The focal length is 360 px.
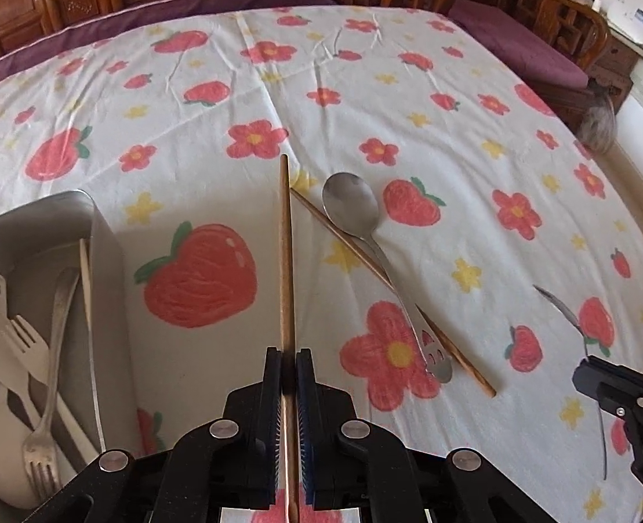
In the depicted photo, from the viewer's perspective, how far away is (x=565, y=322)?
0.238m

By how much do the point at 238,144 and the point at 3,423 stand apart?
0.941 ft

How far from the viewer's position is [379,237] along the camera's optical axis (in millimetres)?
259

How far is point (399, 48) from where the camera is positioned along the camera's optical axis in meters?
0.436

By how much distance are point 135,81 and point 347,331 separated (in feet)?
1.234

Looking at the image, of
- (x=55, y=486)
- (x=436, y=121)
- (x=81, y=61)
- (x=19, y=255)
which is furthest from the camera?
(x=81, y=61)

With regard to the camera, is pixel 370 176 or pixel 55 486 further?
pixel 370 176

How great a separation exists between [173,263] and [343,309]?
0.120m

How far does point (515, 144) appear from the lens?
13.65 inches

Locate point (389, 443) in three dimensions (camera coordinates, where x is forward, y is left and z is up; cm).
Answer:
(7.5, -1.7, -4.2)

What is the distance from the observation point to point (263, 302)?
0.734 feet

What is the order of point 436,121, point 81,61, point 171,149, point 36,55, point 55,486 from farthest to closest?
point 36,55 → point 81,61 → point 436,121 → point 171,149 → point 55,486

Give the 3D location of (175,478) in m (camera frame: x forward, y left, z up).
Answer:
(0.060, 0.029, -0.045)

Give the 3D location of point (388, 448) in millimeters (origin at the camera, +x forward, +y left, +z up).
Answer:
(73, -16, -43)

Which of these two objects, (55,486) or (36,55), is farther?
(36,55)

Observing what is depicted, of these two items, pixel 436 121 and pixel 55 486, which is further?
pixel 436 121

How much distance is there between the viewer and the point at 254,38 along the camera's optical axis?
1.360ft

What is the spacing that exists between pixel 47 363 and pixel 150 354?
0.077 meters

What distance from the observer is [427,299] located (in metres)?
0.237

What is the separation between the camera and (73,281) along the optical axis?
21.0cm

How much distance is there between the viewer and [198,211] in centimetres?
25.5

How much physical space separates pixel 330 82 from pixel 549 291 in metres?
0.303

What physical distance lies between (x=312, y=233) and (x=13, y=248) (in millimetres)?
236
